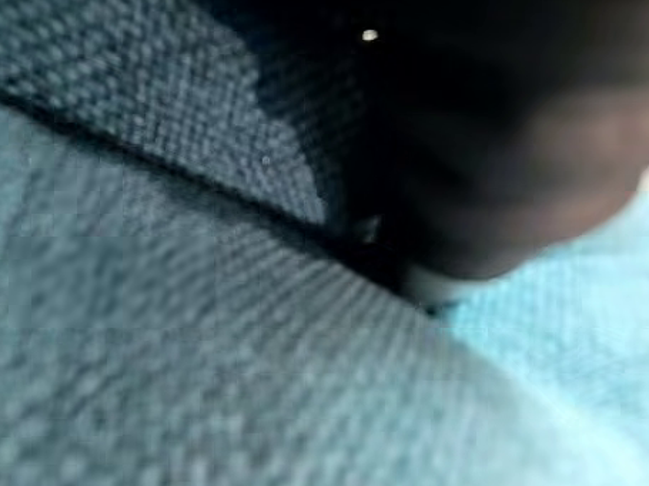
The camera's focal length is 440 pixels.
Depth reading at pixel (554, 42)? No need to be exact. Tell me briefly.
The camera is separated from pixel (554, 42) by 5 cm.

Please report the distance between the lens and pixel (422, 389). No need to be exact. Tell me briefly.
The depth at pixel (422, 389) is 7 cm.

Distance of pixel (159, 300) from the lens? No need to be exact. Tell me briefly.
Pixel (159, 300) lies at roughly 6 cm from the camera.

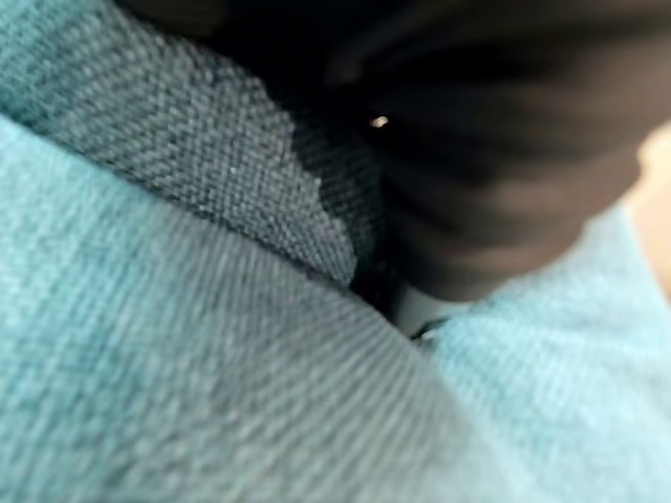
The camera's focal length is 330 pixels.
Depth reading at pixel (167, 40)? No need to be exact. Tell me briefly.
The camera is separated from pixel (167, 40) by 7 cm.

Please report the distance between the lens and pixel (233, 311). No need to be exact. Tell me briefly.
The depth at pixel (233, 311) is 6 cm.

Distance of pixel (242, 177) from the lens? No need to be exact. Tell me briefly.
Pixel (242, 177) lies at roughly 7 cm from the camera.

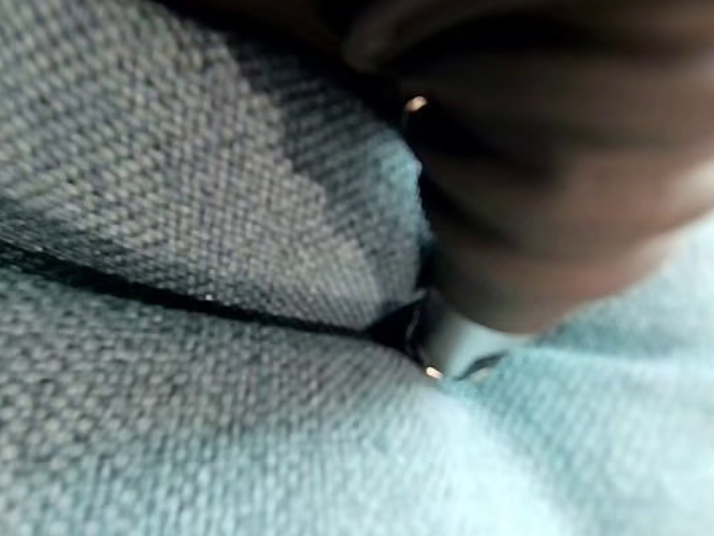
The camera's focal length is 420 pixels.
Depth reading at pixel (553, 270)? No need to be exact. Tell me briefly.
The camera is separated from pixel (553, 270) by 6 cm.

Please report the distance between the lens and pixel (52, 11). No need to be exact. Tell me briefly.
The depth at pixel (52, 11) is 7 cm.

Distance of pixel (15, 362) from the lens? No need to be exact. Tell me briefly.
Pixel (15, 362) lies at roughly 7 cm from the camera.

